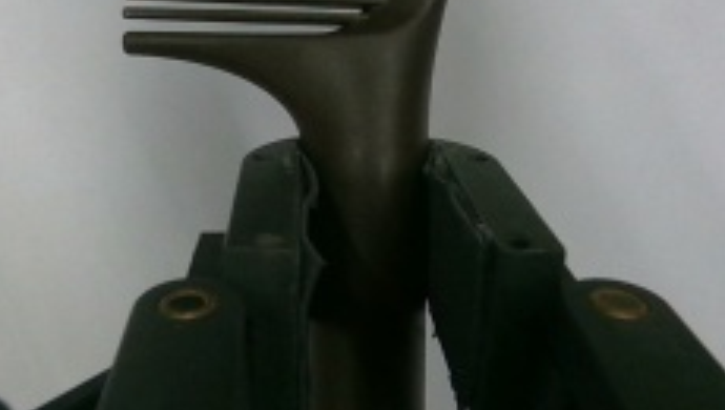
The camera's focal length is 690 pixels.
> What's the range from the camera to the point at x=357, y=310? Roughly is fine. Don't use digits.
Nine centimetres
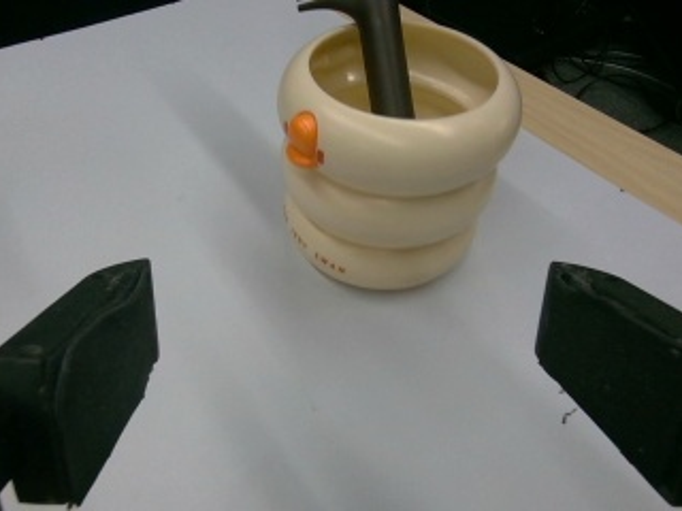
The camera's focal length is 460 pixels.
> What's the range from the camera to the point at x=546, y=62? Roughly is fine. Don't use digits.
One hundred fifty-seven centimetres
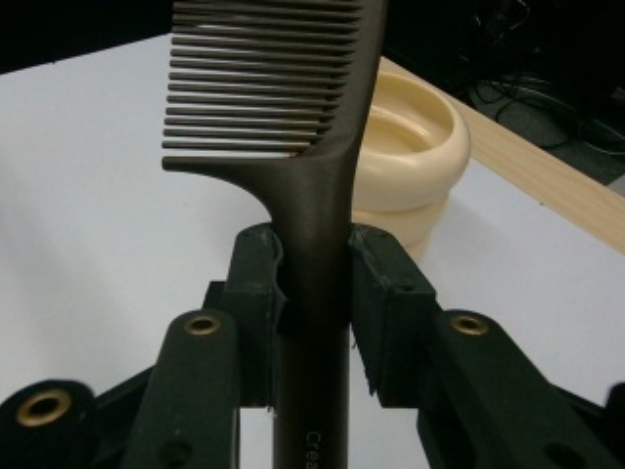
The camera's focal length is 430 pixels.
> What's the range from the camera to the point at x=116, y=426? Roughly is fine. Don't use digits.
Six centimetres
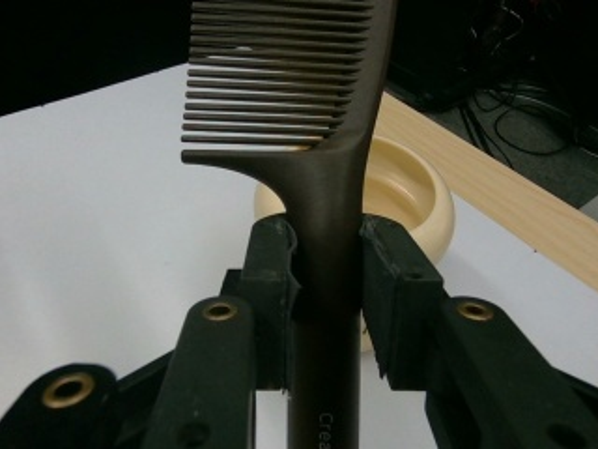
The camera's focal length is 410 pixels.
> What's the range from the camera to the point at x=397, y=66? Roughly is fine. Don't use digits.
One hundred sixty-one centimetres
